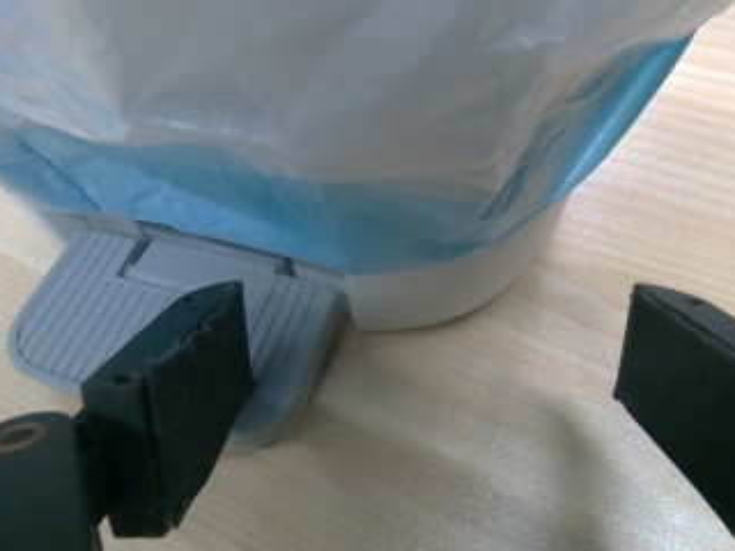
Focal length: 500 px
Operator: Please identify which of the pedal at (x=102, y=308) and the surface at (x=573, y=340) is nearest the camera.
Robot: The pedal at (x=102, y=308)
